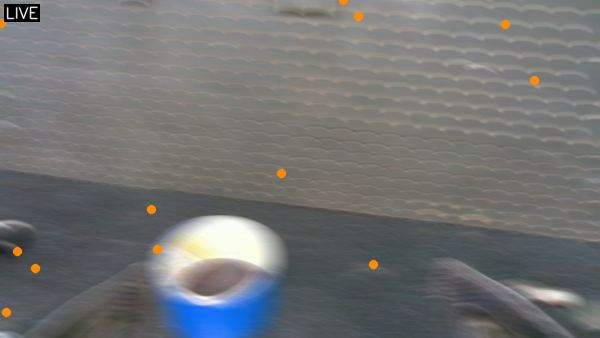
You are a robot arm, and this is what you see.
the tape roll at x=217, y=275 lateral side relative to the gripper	left
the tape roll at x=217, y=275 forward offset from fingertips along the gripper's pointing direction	130 millimetres
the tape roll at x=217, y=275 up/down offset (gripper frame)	145 millimetres down
